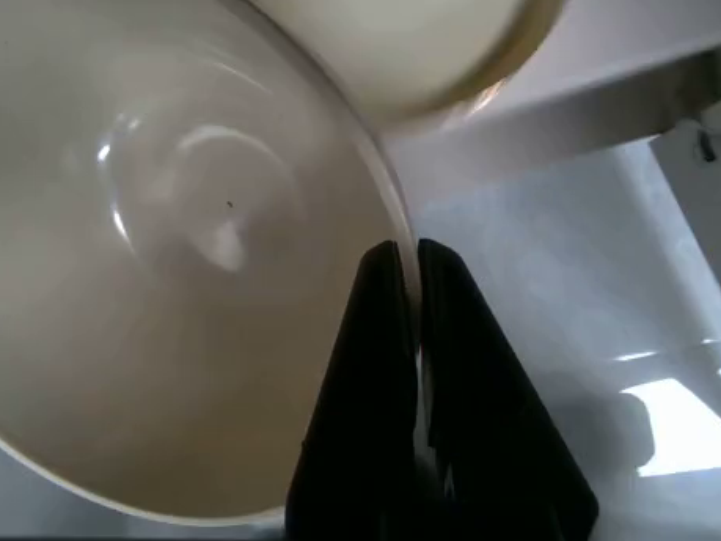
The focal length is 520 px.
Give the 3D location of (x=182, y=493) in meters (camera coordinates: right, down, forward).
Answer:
(-0.052, 0.065, 0.151)

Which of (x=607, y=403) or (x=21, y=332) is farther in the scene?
(x=607, y=403)

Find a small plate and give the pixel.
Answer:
(398, 35)

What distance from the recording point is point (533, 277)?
0.68 metres

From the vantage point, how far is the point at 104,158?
17.5 centimetres

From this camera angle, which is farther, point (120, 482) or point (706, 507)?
point (706, 507)

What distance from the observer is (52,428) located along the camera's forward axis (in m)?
0.16

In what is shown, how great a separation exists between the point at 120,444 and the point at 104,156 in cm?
9.5

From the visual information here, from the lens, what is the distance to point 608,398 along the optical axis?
66.9 centimetres

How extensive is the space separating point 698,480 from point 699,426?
0.245 ft

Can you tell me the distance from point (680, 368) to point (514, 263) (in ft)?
0.82

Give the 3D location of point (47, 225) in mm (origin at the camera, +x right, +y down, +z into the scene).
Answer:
(-107, -15, 177)

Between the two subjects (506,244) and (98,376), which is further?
(506,244)

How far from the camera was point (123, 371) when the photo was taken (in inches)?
6.87

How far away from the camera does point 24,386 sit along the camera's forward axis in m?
0.17

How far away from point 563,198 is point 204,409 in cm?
59.9

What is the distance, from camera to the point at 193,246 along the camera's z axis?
182mm

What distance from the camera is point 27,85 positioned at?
0.506 feet
